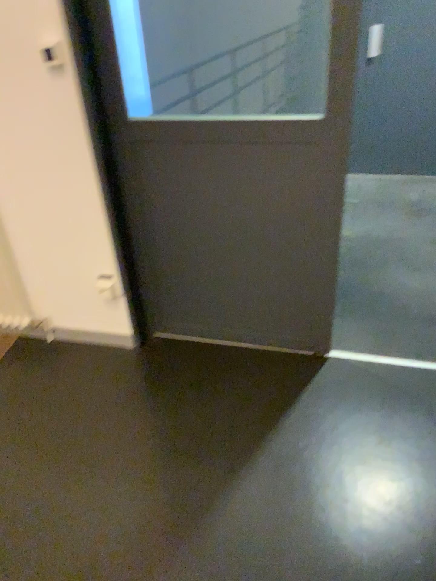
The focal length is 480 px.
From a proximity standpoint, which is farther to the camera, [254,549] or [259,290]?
[259,290]

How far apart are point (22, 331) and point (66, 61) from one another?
1359mm

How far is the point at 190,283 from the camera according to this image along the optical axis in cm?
220

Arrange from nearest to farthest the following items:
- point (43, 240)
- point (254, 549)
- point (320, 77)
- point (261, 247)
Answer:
point (254, 549) → point (320, 77) → point (261, 247) → point (43, 240)

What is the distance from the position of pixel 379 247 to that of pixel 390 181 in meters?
1.20

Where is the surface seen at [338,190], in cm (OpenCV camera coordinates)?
(45, -34, 177)

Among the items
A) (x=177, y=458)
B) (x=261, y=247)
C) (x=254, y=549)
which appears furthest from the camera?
(x=261, y=247)

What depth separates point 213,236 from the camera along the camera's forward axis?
2029 mm

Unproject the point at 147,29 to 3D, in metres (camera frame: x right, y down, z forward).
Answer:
(-0.24, -0.87, 1.65)

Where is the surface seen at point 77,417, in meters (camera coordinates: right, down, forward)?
(-0.57, 0.54, 1.96)

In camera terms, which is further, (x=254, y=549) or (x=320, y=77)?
(x=320, y=77)

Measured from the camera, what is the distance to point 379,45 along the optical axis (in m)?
3.51

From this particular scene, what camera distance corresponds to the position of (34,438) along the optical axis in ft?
6.18

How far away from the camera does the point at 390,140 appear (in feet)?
12.7

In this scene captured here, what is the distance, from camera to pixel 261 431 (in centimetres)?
185

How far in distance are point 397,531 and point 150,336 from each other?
1.35 m

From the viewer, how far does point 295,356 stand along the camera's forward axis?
2186 mm

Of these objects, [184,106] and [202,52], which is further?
[184,106]

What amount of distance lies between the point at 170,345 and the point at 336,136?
3.97 feet

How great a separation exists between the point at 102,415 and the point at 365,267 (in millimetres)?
1677

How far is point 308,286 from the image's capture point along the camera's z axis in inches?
79.9

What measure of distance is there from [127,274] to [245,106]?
0.89m

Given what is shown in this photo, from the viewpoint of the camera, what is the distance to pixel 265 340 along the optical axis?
7.36 ft
